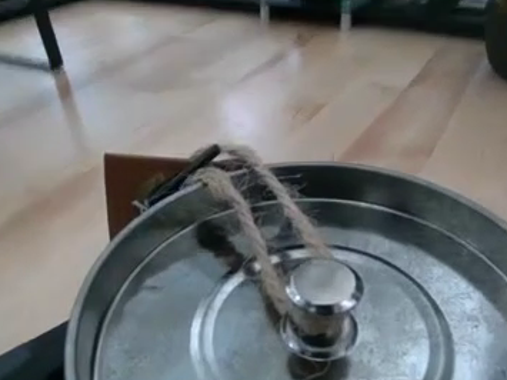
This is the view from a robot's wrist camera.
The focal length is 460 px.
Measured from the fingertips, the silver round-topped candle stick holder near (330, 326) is 2.4 cm away.
